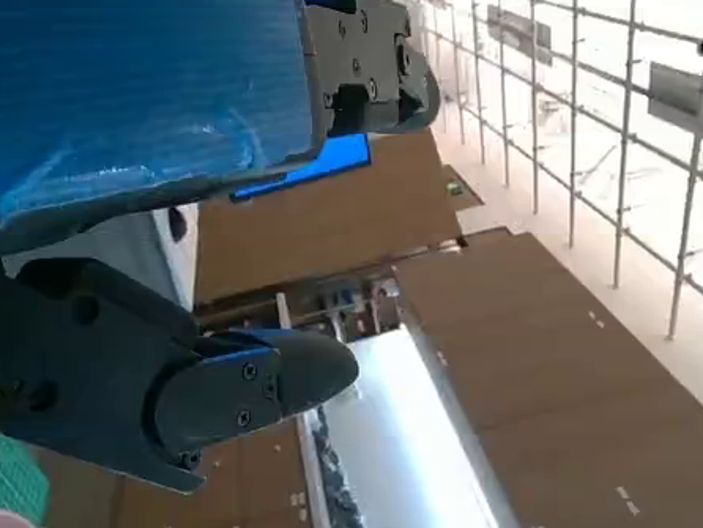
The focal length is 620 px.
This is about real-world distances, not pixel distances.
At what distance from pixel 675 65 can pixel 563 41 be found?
1004 mm

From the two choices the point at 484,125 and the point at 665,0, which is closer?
the point at 665,0

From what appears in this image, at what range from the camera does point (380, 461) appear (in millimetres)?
2992

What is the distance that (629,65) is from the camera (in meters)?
3.546

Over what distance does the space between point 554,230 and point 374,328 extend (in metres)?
1.469

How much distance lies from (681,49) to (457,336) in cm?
184.9

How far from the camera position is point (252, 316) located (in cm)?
375.9

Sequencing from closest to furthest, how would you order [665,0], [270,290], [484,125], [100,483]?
[100,483] < [665,0] < [270,290] < [484,125]

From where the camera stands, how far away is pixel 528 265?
3.818 metres

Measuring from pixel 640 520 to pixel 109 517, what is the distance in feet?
6.627

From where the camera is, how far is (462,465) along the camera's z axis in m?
2.891

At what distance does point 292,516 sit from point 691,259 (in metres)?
2.591

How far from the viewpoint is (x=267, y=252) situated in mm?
4095

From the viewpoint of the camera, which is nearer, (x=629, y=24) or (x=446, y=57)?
(x=629, y=24)

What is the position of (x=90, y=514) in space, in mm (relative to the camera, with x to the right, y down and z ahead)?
(-992, 953, 2266)

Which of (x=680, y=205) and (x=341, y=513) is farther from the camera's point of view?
(x=680, y=205)

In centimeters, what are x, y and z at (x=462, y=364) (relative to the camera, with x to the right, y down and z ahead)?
(55.6, 50.9, 311.5)

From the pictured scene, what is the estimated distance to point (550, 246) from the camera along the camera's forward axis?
4.231 m

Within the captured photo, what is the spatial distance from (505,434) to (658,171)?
1.908 m

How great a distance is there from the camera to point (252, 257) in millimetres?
4088

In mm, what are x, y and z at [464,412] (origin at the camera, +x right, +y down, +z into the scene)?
(513, 678, 2819)

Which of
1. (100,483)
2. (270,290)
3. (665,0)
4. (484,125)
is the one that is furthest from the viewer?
(484,125)

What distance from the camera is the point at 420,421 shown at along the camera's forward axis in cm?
318.8
